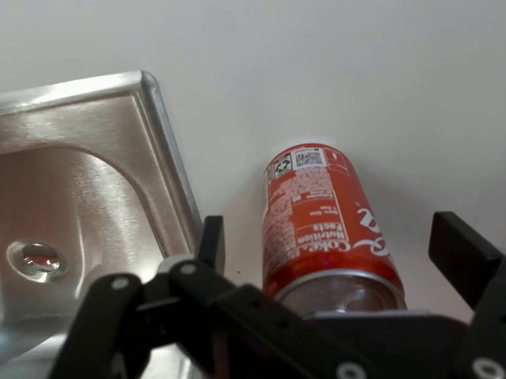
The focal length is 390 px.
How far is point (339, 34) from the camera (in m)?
0.193
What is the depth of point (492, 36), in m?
0.189
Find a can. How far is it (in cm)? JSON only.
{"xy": [329, 271], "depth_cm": 13.3}
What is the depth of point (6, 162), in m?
0.310
